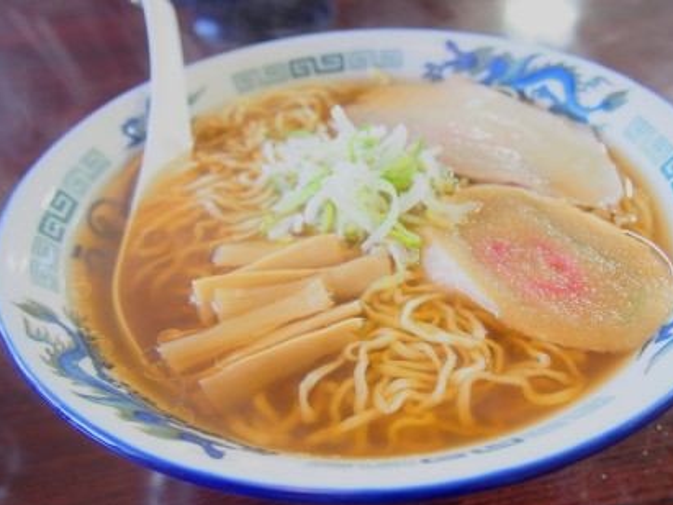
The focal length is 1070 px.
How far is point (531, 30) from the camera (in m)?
0.382
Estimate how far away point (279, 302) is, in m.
0.257
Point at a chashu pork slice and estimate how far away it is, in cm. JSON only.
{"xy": [498, 136], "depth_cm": 30.5}
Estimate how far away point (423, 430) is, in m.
0.239
